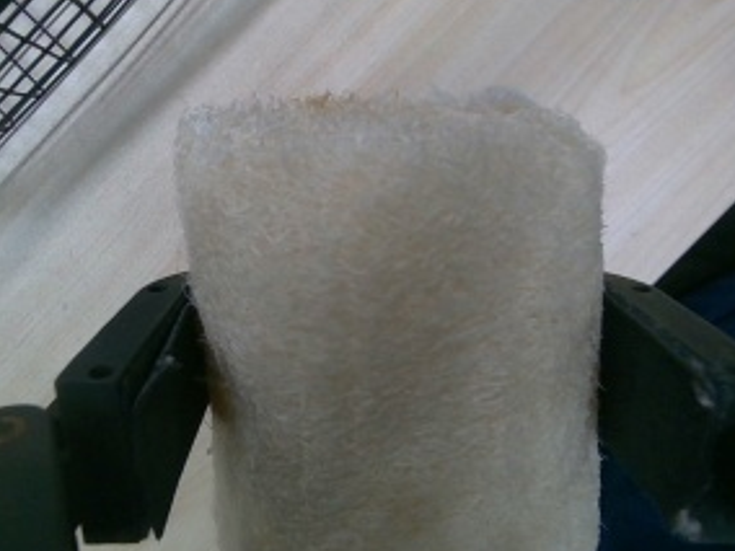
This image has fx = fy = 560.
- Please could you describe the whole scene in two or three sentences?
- A fuzzy, cream-coloured item fills the middle of the view, with black gripper jaws on either side of it. Behind it is a pale surface with a wood-grain look. Part of a black wire grid shows in the top left corner, and something dark blue is visible at the lower right.
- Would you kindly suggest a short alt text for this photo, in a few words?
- Fuzzy cream item between black gripper jaws
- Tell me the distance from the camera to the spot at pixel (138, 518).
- 6.7 cm.
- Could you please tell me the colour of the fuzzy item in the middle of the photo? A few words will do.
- Cream or off-white
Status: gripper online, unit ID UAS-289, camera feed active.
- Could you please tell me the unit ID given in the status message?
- The unit ID is UAS-289.
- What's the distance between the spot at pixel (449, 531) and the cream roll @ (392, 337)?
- 2.9 cm.
